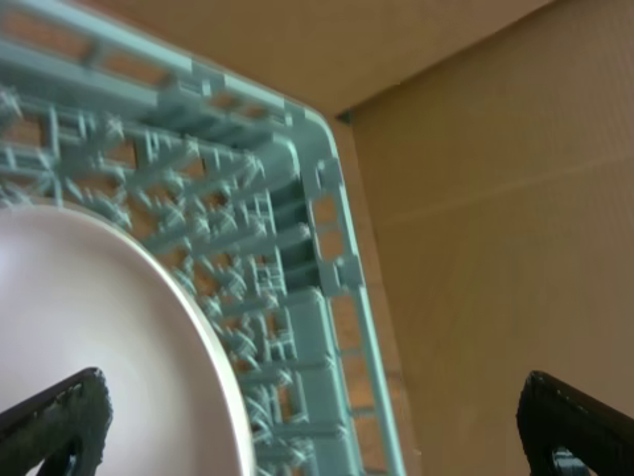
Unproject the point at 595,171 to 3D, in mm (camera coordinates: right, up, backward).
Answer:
(333, 80, -513)

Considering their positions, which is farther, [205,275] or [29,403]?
[205,275]

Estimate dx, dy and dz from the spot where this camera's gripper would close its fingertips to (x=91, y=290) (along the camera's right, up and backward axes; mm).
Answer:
(-92, 13, -80)

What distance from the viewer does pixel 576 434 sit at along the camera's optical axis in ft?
0.246

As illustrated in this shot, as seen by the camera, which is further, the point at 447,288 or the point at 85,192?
the point at 447,288

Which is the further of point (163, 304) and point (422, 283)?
point (422, 283)

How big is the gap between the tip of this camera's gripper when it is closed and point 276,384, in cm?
32.0

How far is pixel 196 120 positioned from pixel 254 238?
0.368 ft

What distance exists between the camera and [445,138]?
628 millimetres

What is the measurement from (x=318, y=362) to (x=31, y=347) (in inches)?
10.39

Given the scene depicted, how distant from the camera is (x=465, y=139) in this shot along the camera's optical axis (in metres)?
0.610

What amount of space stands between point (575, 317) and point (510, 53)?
35.4 cm

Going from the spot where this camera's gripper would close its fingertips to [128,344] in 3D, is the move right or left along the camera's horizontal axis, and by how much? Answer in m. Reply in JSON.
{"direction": "left", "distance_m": 0.074}

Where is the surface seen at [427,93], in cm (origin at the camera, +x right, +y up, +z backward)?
(16.6, 21.9, -64.7)

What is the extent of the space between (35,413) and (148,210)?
0.284 metres

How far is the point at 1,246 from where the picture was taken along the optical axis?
18.2 cm

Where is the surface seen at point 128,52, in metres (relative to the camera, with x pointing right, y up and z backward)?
(-0.117, 0.115, -0.262)

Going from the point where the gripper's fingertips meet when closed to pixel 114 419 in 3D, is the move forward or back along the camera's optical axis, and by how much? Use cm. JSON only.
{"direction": "forward", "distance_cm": 7.5}

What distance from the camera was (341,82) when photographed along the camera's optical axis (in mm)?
562

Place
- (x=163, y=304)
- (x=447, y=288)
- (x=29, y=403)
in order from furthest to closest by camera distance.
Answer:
1. (x=447, y=288)
2. (x=163, y=304)
3. (x=29, y=403)

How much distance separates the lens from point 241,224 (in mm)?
382

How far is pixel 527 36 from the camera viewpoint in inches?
22.16

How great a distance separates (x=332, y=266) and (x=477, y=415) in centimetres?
34.0

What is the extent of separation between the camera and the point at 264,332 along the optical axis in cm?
40.0

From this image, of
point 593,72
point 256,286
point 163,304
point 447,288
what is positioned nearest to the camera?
point 163,304

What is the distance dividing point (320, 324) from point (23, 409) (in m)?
0.353

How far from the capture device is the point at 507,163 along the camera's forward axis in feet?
1.884
